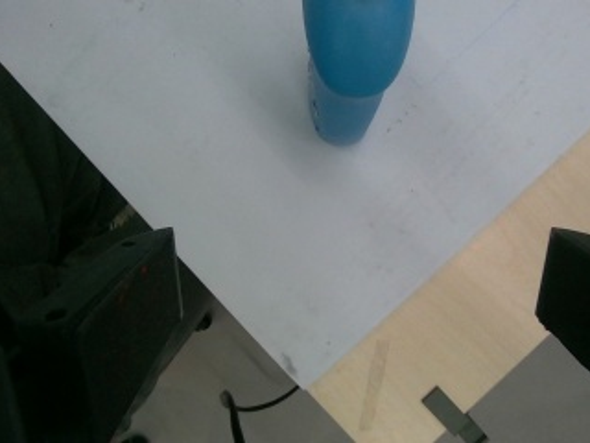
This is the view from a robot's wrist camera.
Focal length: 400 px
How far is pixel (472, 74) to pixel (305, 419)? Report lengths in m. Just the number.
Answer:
1.02
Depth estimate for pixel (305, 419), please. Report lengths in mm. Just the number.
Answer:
1097
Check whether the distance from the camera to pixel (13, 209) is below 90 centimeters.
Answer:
yes
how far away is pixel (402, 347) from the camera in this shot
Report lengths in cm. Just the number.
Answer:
34
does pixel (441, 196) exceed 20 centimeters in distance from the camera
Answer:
yes
